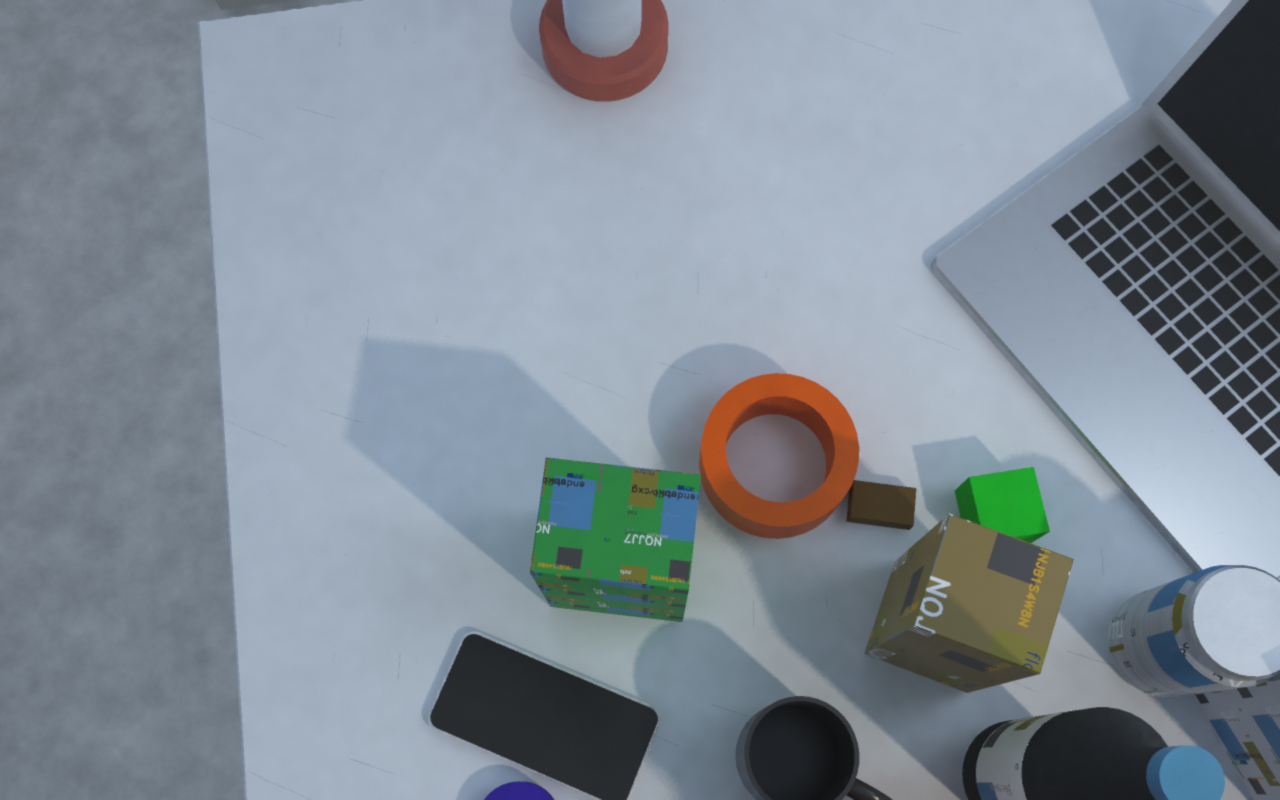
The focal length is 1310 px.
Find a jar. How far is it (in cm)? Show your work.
Location: (1200, 633)
Edge pixels: (1188, 575), (1206, 692)
Apparent size = sqrt((1206 - 1188)^2 + (692 - 575)^2) = 118 px
True size: about 7.4 cm
Depth = focal length * true size / apparent size = 1310 * 7.4 / 118 = 82.2 cm
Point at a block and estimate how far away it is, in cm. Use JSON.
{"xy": [1005, 503], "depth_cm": 90.2}
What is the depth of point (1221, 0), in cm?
106.1
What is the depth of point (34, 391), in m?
1.943
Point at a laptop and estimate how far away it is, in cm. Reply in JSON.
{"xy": [1159, 294], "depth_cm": 97.8}
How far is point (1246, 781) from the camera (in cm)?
88.8
